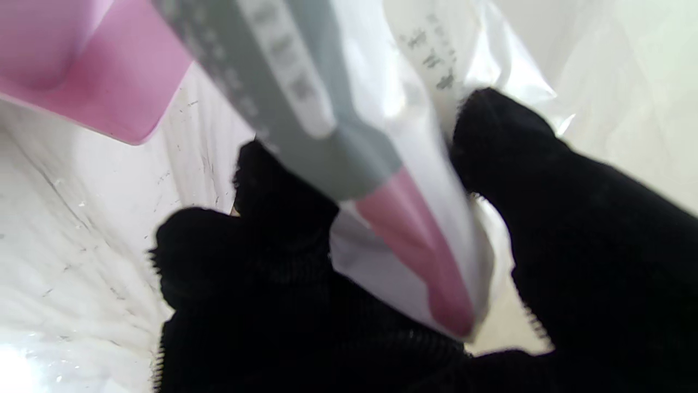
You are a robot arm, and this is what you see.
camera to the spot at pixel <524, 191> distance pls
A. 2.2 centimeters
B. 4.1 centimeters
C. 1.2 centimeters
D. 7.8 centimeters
D.

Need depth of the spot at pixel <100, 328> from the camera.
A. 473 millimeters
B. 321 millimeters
B.

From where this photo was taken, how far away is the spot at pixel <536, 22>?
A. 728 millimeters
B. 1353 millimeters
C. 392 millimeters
C.

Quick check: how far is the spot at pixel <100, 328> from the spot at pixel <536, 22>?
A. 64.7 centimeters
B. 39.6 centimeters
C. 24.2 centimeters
A.

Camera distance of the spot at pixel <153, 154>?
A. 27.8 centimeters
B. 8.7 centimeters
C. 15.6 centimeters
A.

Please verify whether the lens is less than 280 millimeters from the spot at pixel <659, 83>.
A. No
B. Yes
A.

